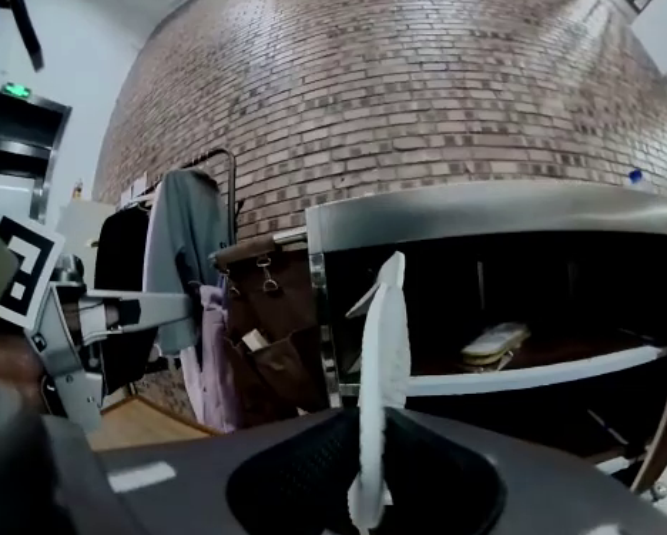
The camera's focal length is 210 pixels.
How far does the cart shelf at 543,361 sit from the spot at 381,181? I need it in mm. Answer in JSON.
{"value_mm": 750}
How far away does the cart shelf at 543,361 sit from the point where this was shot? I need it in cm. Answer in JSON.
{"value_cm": 25}
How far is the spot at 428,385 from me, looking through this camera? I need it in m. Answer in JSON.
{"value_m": 0.30}
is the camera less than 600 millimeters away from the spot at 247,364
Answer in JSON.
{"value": true}
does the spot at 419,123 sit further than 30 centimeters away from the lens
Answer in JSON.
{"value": true}
